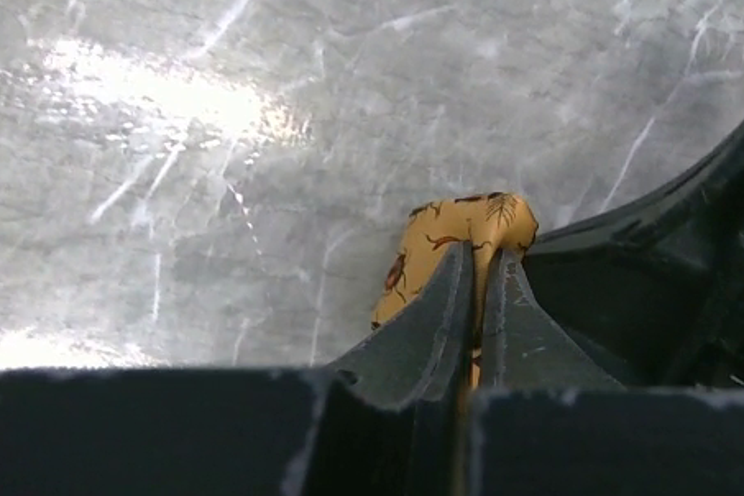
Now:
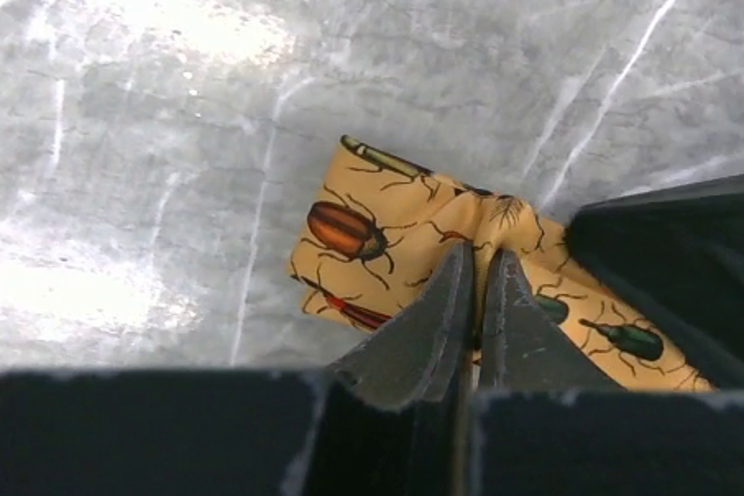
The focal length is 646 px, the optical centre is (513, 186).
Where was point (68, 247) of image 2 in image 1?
hidden
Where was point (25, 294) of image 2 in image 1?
hidden
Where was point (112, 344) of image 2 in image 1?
hidden
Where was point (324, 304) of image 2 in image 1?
hidden
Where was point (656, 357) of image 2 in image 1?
hidden
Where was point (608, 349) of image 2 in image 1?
hidden
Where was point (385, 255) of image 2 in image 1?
hidden
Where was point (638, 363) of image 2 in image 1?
hidden
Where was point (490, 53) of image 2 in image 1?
hidden
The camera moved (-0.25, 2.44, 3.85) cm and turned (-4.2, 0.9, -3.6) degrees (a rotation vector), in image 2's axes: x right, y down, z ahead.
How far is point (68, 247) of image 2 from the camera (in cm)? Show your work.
Match in image 1: hidden, so can't triangulate
Depth by eye ≈ 15.3 cm
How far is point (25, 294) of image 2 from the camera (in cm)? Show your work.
Match in image 1: hidden, so can't triangulate
Depth by eye ≈ 15.0 cm
